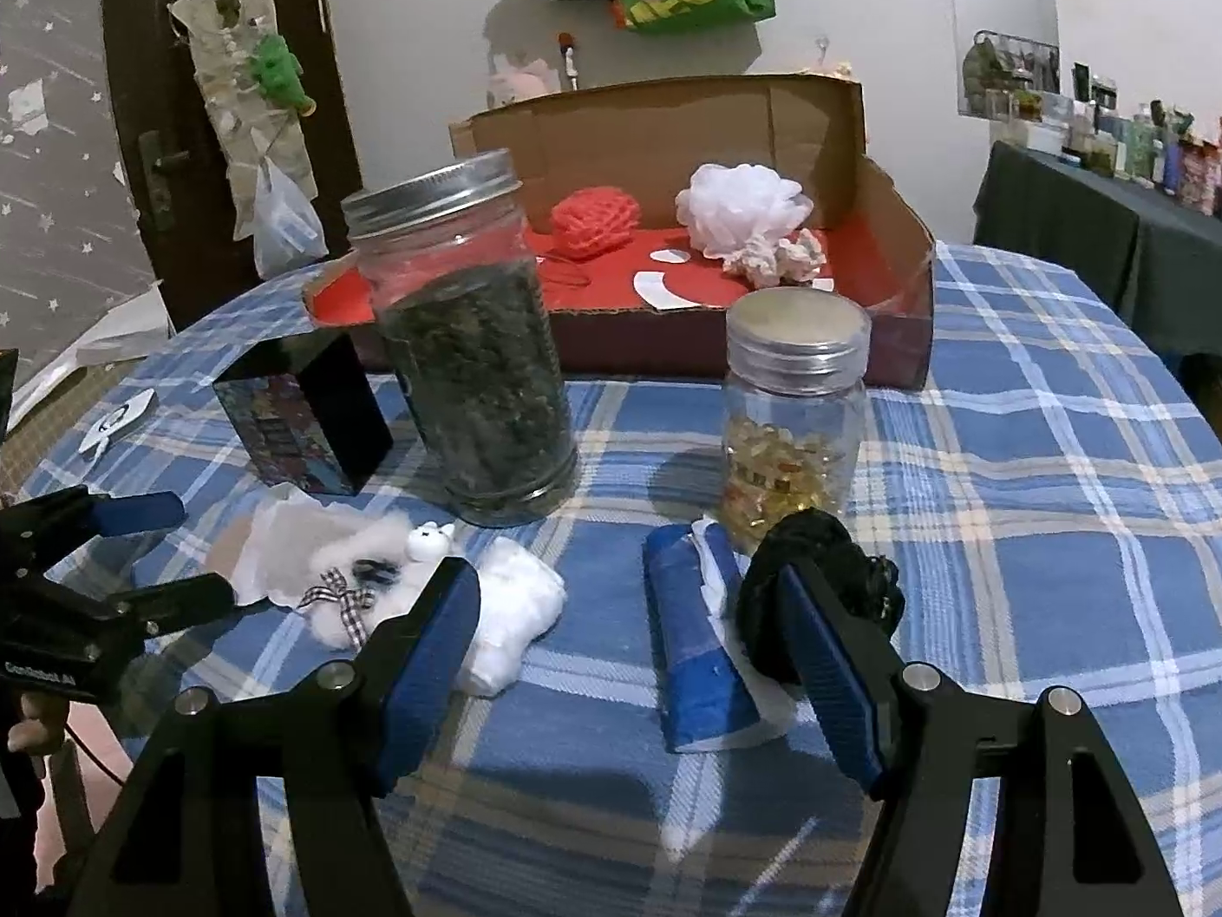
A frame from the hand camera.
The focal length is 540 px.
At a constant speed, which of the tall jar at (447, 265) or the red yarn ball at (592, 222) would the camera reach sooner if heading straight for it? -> the tall jar
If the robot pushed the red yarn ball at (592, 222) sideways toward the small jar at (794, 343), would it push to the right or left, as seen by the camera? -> right
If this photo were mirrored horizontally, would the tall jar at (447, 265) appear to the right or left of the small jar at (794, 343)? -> right
